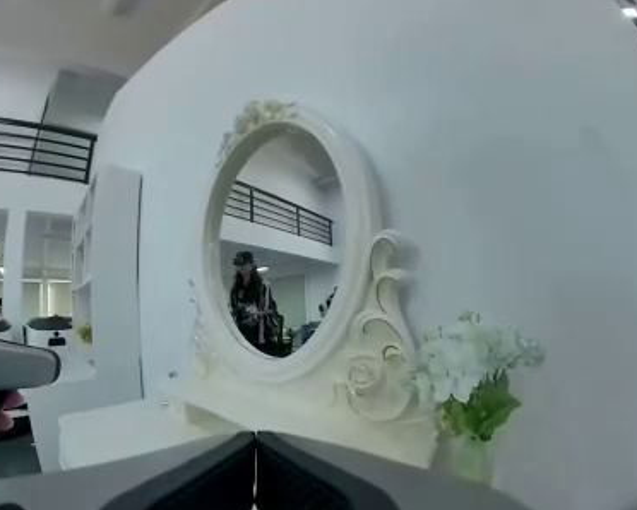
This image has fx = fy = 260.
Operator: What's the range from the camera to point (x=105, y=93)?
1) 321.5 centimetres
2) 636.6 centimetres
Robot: 1
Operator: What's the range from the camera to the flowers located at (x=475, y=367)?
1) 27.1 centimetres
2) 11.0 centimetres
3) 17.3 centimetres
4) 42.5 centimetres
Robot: 1
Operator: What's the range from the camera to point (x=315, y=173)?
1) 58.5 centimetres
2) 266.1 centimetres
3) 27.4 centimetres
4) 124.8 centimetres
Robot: 1
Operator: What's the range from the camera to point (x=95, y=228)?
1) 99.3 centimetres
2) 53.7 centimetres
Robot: 1
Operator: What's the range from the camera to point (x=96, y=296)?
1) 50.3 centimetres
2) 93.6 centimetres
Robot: 2
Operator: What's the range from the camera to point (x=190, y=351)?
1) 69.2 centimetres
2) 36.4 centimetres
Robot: 1
